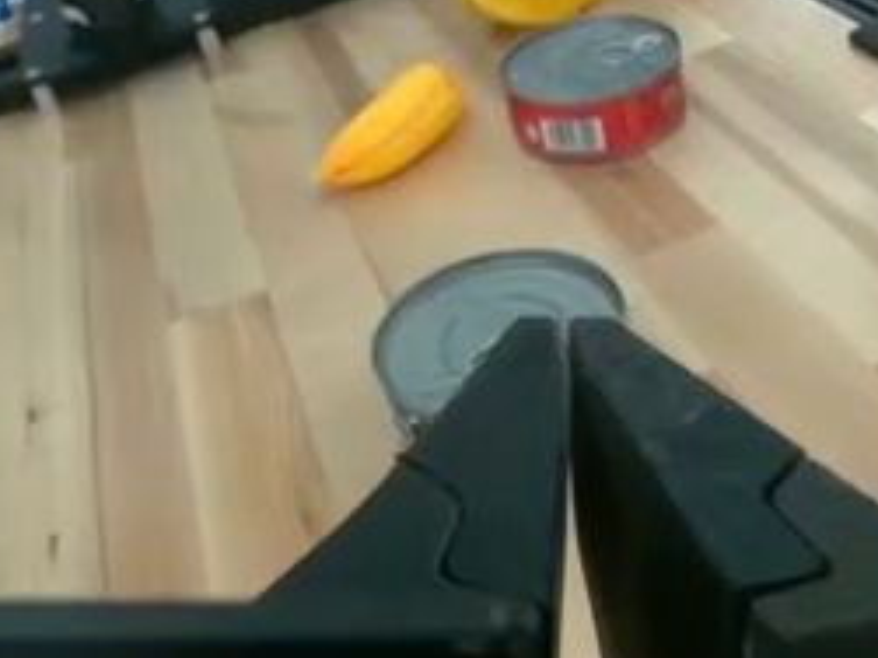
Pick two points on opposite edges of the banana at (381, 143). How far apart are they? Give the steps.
Real span ≈ 7.8 cm
Edges: (338, 187), (450, 76)
Span in the image = sqrt((450 - 338)^2 + (187 - 76)^2) = 158 px
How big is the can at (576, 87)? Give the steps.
Real span ≈ 8.0 cm
Edges: (505, 87), (683, 87)
Span in the image = 683 - 505 = 178 px
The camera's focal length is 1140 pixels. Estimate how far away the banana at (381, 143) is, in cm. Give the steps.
Distance = focal length * real span / span in the image = 1140 * 7.8 / 158 = 56.3 cm
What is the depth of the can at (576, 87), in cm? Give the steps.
Distance = focal length * real span / span in the image = 1140 * 8.0 / 178 = 51.2 cm
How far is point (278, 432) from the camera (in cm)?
40.7
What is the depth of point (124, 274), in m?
0.519
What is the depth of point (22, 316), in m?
0.509
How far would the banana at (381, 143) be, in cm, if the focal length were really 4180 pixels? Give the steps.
Distance = focal length * real span / span in the image = 4180 * 7.8 / 158 = 206.4 cm
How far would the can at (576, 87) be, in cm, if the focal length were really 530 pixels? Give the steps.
Distance = focal length * real span / span in the image = 530 * 8.0 / 178 = 23.8 cm
